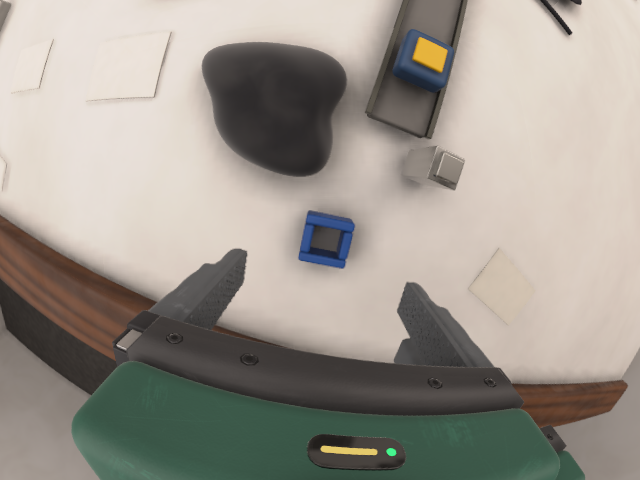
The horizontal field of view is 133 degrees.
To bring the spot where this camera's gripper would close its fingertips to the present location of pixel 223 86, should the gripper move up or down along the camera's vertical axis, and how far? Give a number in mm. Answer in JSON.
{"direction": "up", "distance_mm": 174}

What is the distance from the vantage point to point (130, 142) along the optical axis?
274 mm

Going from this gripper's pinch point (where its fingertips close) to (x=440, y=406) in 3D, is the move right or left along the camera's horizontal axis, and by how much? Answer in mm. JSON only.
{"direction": "right", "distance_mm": 27}

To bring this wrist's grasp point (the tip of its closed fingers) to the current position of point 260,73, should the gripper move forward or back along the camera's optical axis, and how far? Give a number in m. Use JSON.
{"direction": "forward", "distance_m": 0.035}

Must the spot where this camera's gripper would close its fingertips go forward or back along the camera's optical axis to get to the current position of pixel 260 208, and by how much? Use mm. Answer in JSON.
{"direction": "forward", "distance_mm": 115}

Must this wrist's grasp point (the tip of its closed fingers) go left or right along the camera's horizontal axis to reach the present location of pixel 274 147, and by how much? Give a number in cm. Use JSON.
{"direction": "left", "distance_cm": 4.4}

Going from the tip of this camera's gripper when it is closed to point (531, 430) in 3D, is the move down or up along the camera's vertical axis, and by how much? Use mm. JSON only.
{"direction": "down", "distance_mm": 20}

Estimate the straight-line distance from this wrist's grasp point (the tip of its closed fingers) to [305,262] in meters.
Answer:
0.133

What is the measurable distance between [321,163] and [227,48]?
159mm

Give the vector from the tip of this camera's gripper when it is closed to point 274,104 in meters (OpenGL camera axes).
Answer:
(-0.044, 0.150, -0.041)

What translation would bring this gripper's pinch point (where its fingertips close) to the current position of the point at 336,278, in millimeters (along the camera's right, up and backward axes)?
(16, -16, -137)

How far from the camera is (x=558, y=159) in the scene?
282mm

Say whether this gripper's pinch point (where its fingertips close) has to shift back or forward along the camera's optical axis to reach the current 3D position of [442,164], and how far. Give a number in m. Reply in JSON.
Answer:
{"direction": "forward", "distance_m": 0.019}

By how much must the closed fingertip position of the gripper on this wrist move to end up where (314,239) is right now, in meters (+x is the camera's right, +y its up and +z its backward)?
(-0.010, 0.030, -0.125)

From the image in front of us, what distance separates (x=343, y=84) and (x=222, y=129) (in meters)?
0.125

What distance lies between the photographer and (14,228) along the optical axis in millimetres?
278

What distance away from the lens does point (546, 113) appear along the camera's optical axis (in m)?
0.266

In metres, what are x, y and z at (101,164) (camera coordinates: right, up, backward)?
(-0.292, 0.101, -0.278)

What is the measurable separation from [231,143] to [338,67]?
129 millimetres

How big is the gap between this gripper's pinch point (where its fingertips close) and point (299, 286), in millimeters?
144
